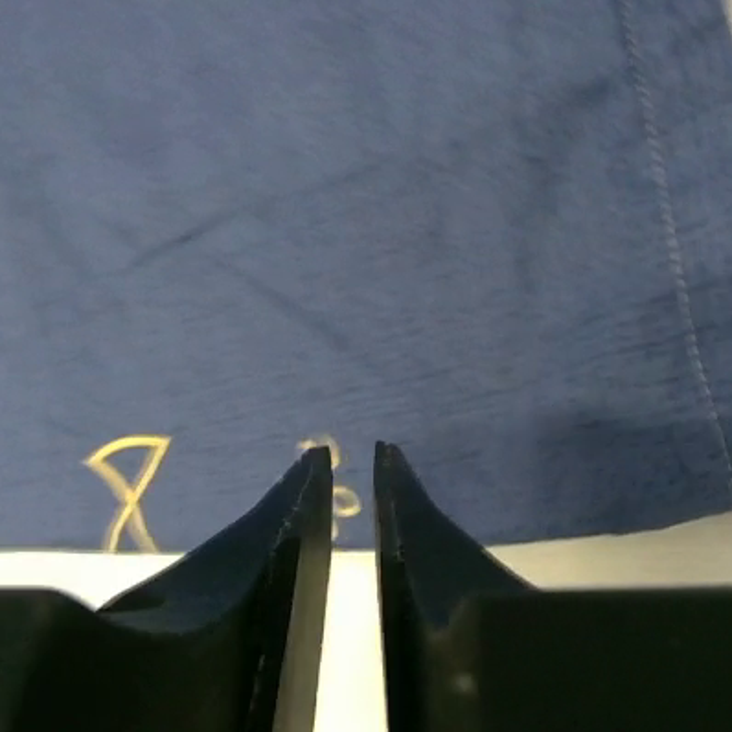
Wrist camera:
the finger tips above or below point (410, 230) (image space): Below
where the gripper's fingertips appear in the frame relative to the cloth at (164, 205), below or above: Below
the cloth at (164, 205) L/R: Left
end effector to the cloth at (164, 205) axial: 126 mm
